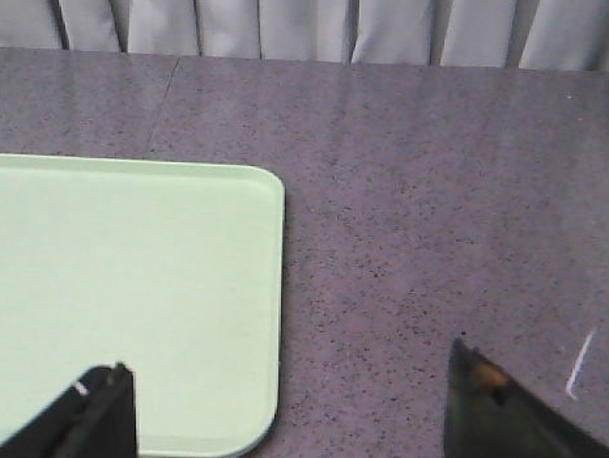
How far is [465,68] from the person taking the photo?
2.341 feet

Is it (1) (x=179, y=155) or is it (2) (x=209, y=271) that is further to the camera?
(1) (x=179, y=155)

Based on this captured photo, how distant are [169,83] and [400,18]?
24.9 cm

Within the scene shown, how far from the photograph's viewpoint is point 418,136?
0.591 m

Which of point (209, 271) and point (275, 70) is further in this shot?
point (275, 70)

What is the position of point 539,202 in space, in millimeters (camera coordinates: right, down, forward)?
(184, -21, 519)

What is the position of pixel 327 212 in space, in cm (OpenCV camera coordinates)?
(1.7, -1.2, 49.1)

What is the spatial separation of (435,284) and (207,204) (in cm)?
17.8

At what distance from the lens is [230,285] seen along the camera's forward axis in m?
0.418

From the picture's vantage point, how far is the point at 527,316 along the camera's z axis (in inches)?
16.35

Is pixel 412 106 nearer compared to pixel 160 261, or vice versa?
pixel 160 261

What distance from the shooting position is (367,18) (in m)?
0.677

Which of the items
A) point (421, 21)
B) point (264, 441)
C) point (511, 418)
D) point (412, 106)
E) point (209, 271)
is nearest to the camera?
point (511, 418)

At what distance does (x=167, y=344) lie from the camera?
0.375 m

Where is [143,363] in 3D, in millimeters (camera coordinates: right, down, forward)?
(-92, 76, 363)

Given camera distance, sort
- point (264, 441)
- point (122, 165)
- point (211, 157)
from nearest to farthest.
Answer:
1. point (264, 441)
2. point (122, 165)
3. point (211, 157)

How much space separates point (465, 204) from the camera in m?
0.510

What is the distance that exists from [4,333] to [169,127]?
263mm

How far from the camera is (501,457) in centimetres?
9.2

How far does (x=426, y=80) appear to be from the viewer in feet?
2.256

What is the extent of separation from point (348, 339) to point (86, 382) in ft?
0.977

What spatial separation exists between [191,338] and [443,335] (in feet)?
0.501

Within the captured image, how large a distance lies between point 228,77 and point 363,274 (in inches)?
12.63
